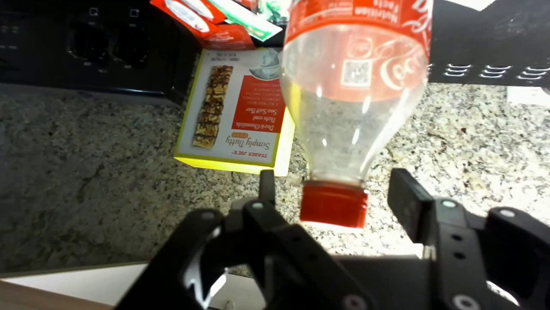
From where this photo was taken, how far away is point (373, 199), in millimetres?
Around 471 millimetres.

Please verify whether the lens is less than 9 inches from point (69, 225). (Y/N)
N

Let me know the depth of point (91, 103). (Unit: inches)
That's 23.2 inches.

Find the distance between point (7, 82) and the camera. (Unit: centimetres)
54.0 centimetres.

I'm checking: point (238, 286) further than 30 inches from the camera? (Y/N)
N

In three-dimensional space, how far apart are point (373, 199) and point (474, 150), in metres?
Close to 0.167 metres.

